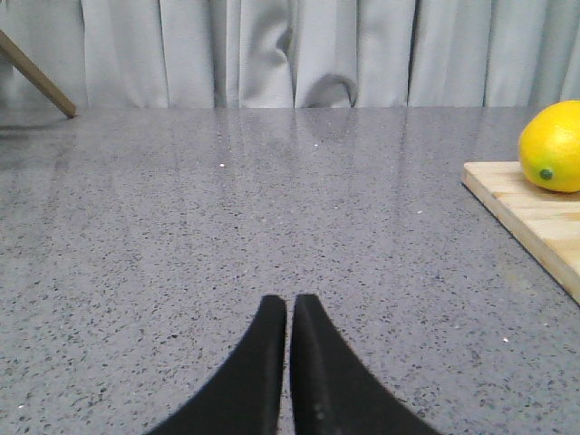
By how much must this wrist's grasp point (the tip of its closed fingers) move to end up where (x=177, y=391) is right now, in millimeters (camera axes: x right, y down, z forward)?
(-51, 54, 88)

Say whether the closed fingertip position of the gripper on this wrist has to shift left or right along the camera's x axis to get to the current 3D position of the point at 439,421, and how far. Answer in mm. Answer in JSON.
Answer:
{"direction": "right", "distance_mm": 62}

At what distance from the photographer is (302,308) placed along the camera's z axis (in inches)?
4.06

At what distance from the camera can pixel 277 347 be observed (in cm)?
8.6

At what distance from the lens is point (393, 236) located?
1.094ft

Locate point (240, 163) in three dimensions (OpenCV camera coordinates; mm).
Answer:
(-54, -39, 485)

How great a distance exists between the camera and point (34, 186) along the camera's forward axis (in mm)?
430

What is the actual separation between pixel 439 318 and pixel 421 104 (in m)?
0.54

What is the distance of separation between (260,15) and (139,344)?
0.56 meters

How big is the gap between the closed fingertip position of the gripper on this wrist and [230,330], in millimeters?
133

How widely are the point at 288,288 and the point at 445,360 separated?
0.10 metres

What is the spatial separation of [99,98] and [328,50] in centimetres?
37.3

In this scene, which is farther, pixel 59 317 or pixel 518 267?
pixel 518 267

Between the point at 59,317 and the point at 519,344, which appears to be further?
the point at 59,317

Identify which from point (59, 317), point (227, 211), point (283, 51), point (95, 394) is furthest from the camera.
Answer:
point (283, 51)

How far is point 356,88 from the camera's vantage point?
725mm

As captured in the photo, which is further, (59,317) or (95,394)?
(59,317)

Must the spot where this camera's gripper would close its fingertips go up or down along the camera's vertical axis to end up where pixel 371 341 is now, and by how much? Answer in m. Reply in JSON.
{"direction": "down", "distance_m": 0.040}

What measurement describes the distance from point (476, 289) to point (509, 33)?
55.7cm

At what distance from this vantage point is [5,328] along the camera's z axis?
0.24 metres

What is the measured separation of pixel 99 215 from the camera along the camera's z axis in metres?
0.37

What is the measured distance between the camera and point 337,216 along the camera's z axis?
1.196 feet

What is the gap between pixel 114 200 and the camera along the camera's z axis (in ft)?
1.30

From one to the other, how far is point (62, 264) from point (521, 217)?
31.6 cm

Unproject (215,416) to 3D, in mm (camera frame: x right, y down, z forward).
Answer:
(-11, 31, 64)

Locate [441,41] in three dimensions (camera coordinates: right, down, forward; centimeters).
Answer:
(22.7, -23.8, 67.8)

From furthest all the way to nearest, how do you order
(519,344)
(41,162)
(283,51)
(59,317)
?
(283,51) → (41,162) → (59,317) → (519,344)
